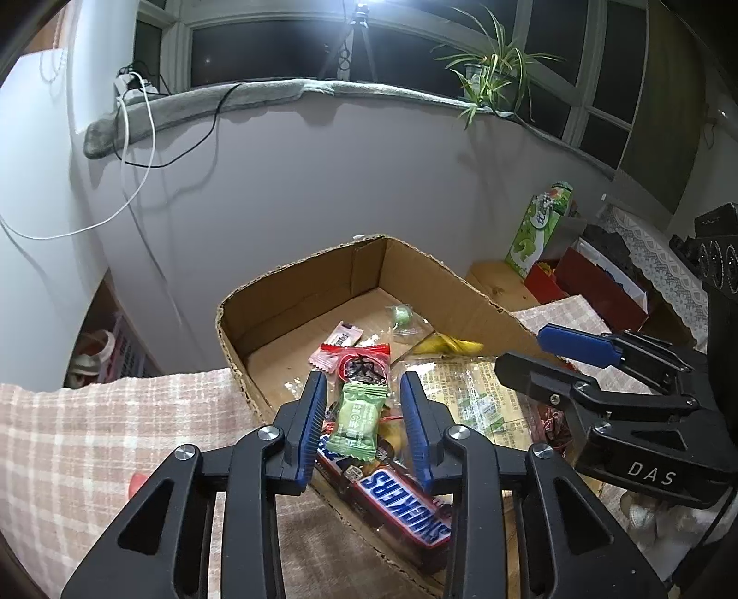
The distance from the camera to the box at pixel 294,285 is 21.2 centimetres.
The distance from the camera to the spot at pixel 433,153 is 51.6 centimetres.
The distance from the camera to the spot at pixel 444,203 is 61.5 centimetres.
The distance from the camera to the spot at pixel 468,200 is 62.9 centimetres.
